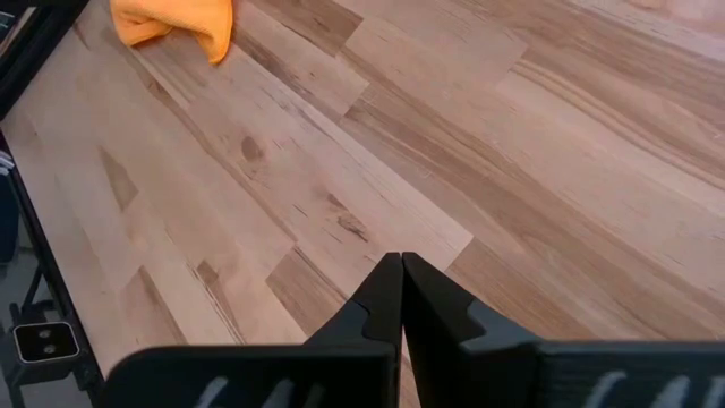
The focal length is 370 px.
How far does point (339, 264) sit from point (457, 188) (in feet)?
0.33

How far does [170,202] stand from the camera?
0.36m

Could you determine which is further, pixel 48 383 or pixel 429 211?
pixel 48 383

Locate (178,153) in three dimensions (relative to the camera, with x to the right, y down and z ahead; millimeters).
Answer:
(-195, -54, 373)

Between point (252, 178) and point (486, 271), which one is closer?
point (486, 271)

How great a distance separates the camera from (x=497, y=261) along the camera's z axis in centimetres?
22.8

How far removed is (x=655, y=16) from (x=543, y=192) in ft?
0.43

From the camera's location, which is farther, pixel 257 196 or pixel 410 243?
pixel 257 196

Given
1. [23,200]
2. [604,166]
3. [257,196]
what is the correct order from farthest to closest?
[23,200], [257,196], [604,166]

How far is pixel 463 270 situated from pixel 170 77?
384 millimetres

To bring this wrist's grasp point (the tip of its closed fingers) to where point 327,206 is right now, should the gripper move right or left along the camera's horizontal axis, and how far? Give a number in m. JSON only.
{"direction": "left", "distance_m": 0.043}

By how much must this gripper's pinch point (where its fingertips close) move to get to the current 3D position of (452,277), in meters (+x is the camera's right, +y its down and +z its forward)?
(0.042, 0.027, 0.127)

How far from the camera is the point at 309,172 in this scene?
0.989 feet

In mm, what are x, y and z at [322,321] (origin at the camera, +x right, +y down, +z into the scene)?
(-34, 83, 264)

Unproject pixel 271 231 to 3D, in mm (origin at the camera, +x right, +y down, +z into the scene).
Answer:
(-81, 21, 302)

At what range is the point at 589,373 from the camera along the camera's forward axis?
1.39 inches

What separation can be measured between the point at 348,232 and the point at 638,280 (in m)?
0.18

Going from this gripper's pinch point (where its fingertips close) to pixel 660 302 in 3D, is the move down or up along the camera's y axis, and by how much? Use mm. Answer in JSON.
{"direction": "down", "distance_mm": 32}

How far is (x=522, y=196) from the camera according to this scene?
231 mm

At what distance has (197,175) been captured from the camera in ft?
1.16

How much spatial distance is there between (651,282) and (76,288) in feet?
1.64

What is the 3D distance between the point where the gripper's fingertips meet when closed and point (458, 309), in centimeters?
4.0

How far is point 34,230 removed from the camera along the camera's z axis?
44.1 cm

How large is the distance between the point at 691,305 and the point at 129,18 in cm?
58.8

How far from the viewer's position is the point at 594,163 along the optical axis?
220 millimetres

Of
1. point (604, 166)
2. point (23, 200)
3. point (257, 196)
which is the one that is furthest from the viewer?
point (23, 200)

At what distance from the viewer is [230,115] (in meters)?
0.36
